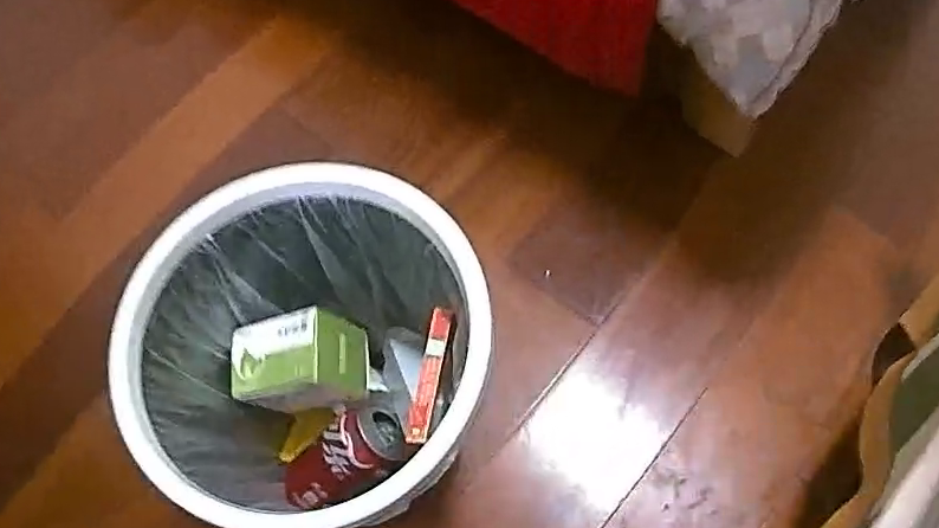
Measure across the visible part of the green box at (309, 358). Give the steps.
Real size ~ 10.9 cm
Endpoints: (231, 370), (368, 349)
Apparent size = sqrt((368 - 231)**2 + (370 - 349)**2) = 139 px
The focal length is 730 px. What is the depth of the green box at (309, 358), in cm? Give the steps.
Distance from the camera = focal length * real size / apparent size = 730 * 10.9 / 139 = 57.2 cm
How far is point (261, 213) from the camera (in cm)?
50.6
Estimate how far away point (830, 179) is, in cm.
72.1
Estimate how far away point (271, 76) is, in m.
0.893
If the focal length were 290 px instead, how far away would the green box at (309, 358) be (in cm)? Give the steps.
Distance from the camera = focal length * real size / apparent size = 290 * 10.9 / 139 = 22.7 cm
